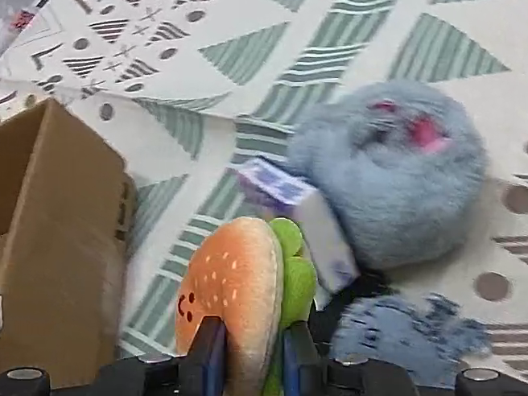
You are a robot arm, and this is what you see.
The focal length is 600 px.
Counting pixel rows from the top of the image, which of the grey-blue furry plush @ (393, 155) or the burger plush @ (249, 275) has the lower row index?
the grey-blue furry plush

If this image loads line by line from the bottom up, which of the burger plush @ (249, 275) or the grey-blue furry plush @ (393, 155) appears on screen first?
the burger plush

Should the camera swing right or left to carry the grey-blue furry plush @ (393, 155) away from the centre of the view?
left

If a second camera were placed far out along the first camera's view direction, facing back at it, which object would it see as more distant, the grey-blue furry plush @ (393, 155) or the burger plush @ (249, 275)?
the burger plush

If this photo were rotated 360 degrees, which side would the grey-blue furry plush @ (393, 155) be on, left or right?
right

Gust hitting the cardboard box @ (35, 191) on its outward-facing side: would it move right or left in the photo?
right

